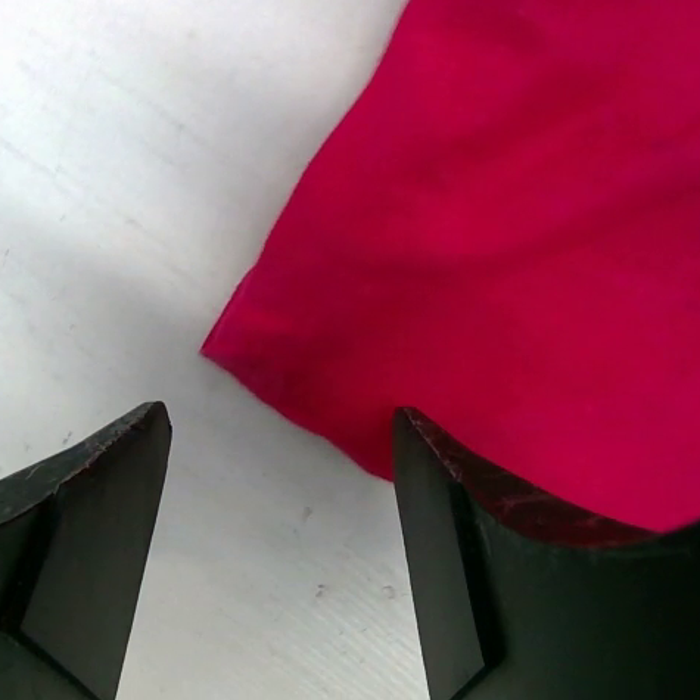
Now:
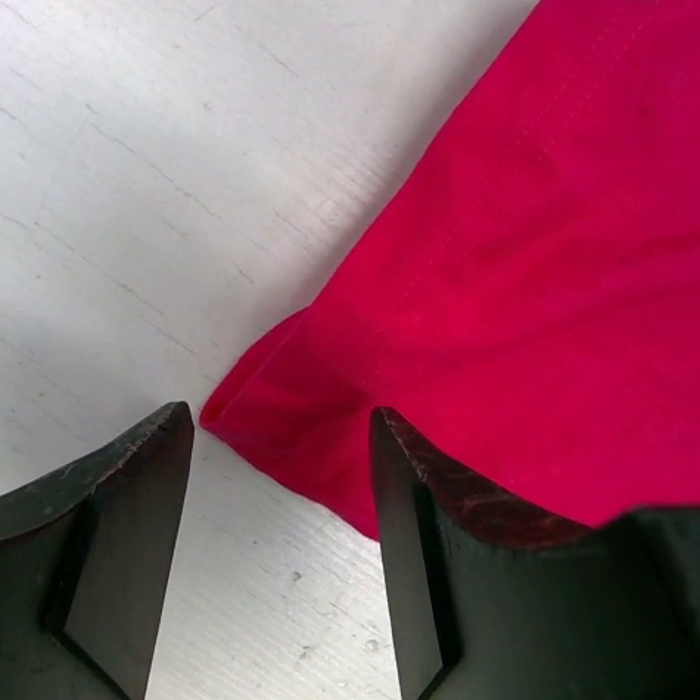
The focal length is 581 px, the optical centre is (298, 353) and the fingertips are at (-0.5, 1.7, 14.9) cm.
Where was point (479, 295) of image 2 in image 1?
[472, 198]
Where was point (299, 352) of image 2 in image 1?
[276, 277]
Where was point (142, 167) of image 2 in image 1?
[139, 105]
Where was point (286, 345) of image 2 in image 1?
[260, 270]
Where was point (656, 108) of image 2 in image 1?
out of view
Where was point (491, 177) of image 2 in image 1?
[465, 55]
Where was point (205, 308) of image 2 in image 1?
[202, 237]
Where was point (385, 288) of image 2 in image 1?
[356, 195]
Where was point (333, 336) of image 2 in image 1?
[310, 253]
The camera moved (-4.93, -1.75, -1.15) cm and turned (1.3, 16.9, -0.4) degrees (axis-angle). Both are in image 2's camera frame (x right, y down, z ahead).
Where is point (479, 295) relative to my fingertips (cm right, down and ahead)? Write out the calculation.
In image 1: (472, 198)
Lens distortion: small
Corrected for the turn = (472, 198) rotated by (-1.3, -16.9, 0.4) degrees = (296, 219)
Shift in x = 296 − 479 = -183 px
Pixels from centre = 296 − 298 = -2 px
Depth = (focal length × move right − pixels from centre × move ahead) ÷ shift = (581 × (-4.93) − (-2) × (-1.15)) ÷ (-183) = (-2864.33 − 2.3) ÷ (-183) = -2866.63 ÷ (-183) = 15.7 cm
Right of the camera = (x − centre x) × depth ÷ focal length = (479 − 298) × 15.7 ÷ 581 = 4.9 cm
Down from the camera = (y − centre y) × depth ÷ focal length = (295 − 353) × 15.7 ÷ 581 = -1.6 cm
Offset = (right, down, depth) − fingertips = (4.9, -1.6, 15.7) − (-0.5, 1.7, 14.9) = (5.4, -3.3, 0.8) cm
Between the fingers? no
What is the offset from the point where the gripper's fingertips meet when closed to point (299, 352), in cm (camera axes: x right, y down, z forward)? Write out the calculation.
In image 1: (276, 277)
Lens distortion: small
Corrected for the turn = (276, 277) rotated by (-1.3, -16.9, 0.4) degrees = (98, 286)
Shift in x = 98 − 299 = -201 px
Pixels from centre = 98 − 298 = -200 px
Depth = (focal length × move right − pixels from centre × move ahead) ÷ shift = (581 × (-4.93) − (-200) × (-1.15)) ÷ (-201) = (-2864.33 − 230) ÷ (-201) = -3094.33 ÷ (-201) = 15.4 cm
Right of the camera = (x − centre x) × depth ÷ focal length = (299 − 298) × 15.4 ÷ 581 = 0.0 cm
Down from the camera = (y − centre y) × depth ÷ focal length = (352 − 353) × 15.4 ÷ 581 = 0.0 cm
Offset = (right, down, depth) − fingertips = (0.0, 0.0, 15.4) − (-0.5, 1.7, 14.9) = (0.5, -1.7, 0.5) cm
Between the fingers? no
